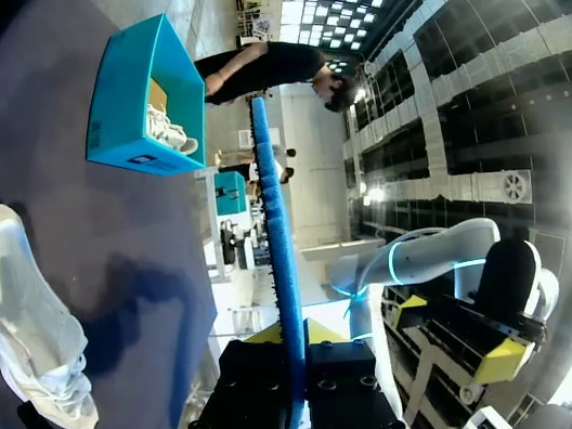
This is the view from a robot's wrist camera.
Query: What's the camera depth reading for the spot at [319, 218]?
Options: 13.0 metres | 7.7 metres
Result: 7.7 metres
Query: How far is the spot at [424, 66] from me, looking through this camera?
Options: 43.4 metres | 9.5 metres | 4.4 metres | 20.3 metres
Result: 4.4 metres
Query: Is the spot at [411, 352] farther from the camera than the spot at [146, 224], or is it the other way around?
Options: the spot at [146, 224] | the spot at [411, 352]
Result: the spot at [411, 352]
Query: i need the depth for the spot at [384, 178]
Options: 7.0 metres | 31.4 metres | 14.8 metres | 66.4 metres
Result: 7.0 metres
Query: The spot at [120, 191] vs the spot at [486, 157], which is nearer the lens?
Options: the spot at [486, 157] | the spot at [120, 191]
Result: the spot at [120, 191]
